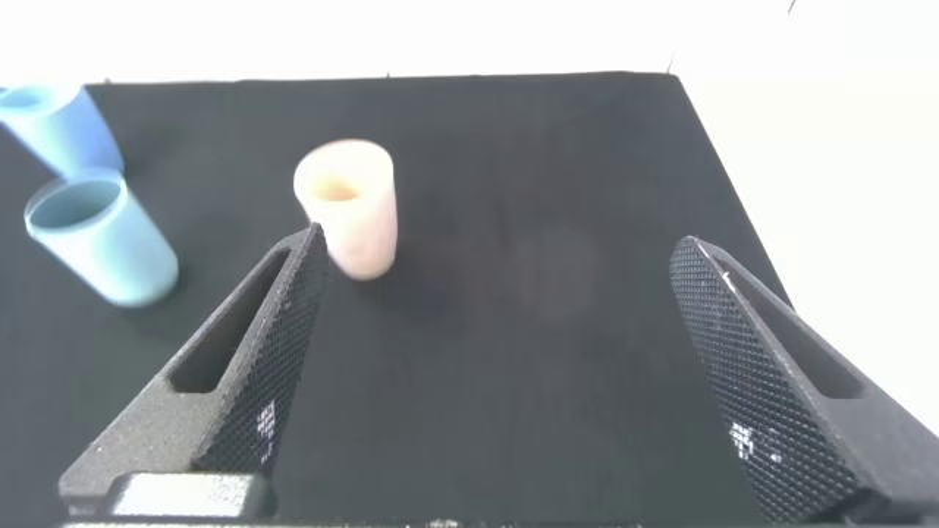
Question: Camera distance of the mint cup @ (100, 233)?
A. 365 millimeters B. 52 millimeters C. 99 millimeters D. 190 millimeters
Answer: A. 365 millimeters

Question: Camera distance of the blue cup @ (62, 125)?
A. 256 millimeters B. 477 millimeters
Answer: B. 477 millimeters

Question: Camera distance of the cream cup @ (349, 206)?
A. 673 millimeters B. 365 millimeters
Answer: B. 365 millimeters

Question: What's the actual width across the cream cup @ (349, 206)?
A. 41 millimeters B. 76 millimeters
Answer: B. 76 millimeters

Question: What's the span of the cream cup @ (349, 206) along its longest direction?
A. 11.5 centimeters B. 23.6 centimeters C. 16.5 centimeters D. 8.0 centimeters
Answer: A. 11.5 centimeters

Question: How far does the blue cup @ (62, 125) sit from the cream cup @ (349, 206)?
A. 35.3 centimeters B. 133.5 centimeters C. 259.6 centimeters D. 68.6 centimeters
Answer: A. 35.3 centimeters

